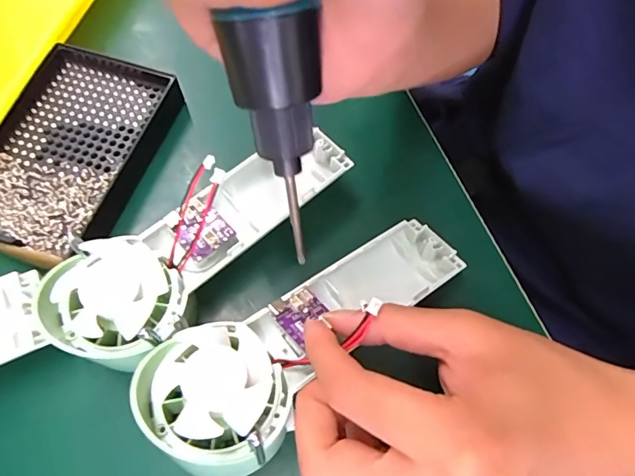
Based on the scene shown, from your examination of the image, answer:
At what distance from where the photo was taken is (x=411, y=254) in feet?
0.853

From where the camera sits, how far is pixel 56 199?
0.826 feet

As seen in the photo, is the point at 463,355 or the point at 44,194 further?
the point at 44,194

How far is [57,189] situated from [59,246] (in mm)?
37

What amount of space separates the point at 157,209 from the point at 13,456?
15.4 centimetres

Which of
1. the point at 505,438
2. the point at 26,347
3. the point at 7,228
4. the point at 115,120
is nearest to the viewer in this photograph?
the point at 505,438

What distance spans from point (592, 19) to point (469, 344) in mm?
173

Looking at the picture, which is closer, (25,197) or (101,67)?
(25,197)

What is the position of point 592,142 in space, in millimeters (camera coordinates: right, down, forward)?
(147, -51, 249)

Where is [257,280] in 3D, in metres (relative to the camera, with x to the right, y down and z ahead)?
(-0.035, 0.024, 0.258)

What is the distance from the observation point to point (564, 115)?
26.1 cm

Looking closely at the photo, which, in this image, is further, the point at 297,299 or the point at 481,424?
the point at 297,299

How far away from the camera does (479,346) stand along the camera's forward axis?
18.4cm

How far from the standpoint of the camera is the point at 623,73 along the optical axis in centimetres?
22.5

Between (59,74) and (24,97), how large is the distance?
0.029 meters

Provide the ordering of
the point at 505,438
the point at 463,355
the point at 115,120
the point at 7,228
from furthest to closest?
the point at 115,120 → the point at 7,228 → the point at 463,355 → the point at 505,438

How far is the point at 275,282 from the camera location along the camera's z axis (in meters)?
0.257

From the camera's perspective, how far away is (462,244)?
26.4 cm

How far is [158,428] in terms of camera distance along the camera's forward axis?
18.7 centimetres

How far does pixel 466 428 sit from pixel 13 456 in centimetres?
23.0

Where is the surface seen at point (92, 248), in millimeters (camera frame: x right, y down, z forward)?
(-113, 5, 219)

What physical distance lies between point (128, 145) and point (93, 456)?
0.178 metres

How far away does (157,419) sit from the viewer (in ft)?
0.618
